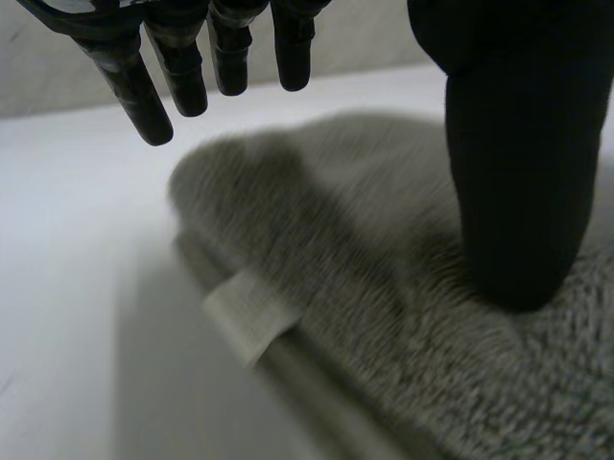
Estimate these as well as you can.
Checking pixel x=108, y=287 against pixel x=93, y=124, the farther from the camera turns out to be pixel x=93, y=124.
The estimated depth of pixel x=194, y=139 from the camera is 0.473 m.
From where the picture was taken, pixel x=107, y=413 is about 0.234 m away.
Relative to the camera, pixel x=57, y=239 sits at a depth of 0.326 m.
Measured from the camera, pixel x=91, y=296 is 0.291 m away.
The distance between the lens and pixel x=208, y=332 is 0.281 m.
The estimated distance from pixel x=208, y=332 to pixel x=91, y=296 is 0.098 m.
